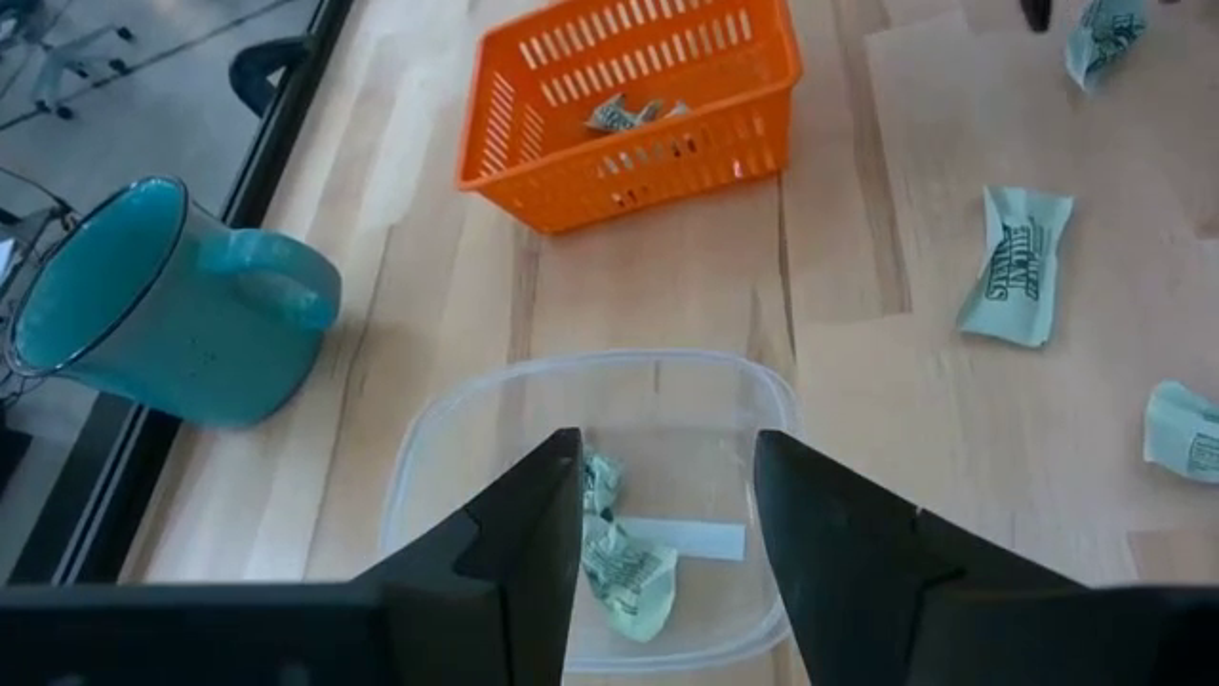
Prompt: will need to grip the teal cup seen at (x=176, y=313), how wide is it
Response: Roughly 0.094 meters

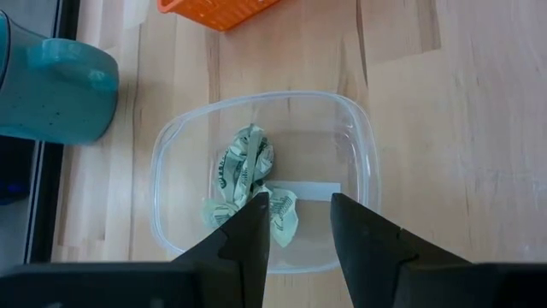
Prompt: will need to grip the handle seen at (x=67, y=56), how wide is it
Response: Roughly 0.035 meters

